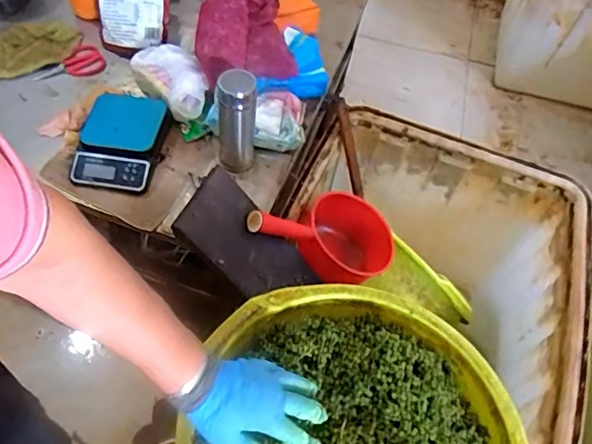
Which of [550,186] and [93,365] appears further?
[93,365]

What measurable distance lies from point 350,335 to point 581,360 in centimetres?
46.2

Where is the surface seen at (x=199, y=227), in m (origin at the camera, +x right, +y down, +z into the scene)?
(-0.146, 0.009, 0.796)

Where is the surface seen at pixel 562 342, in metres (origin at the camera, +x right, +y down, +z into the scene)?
(0.464, 0.210, 0.959)

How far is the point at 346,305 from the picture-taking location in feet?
2.420

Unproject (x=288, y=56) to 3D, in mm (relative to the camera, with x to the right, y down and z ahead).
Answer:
(-16, -334, 1071)

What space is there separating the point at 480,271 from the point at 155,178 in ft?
2.614

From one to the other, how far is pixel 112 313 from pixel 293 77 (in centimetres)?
78.2

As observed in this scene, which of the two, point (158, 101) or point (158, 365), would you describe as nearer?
point (158, 365)

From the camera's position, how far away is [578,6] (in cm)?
162.1

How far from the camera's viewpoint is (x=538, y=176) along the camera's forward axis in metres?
1.135

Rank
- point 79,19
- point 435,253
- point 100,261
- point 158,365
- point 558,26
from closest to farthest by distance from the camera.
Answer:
point 100,261 < point 158,365 < point 79,19 < point 435,253 < point 558,26

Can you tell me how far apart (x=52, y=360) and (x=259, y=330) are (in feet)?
2.621

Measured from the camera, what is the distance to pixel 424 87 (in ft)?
6.190

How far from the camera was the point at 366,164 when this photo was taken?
48.57 inches

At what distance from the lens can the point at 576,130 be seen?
1816mm

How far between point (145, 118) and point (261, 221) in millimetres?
367

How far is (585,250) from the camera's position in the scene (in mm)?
1067

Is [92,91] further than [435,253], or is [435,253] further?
[435,253]

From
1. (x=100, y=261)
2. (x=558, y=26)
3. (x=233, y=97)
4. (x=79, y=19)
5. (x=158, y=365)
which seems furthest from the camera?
(x=558, y=26)

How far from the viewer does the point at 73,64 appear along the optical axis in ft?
3.800

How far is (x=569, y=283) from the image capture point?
1.035 metres

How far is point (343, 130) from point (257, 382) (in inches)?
26.84
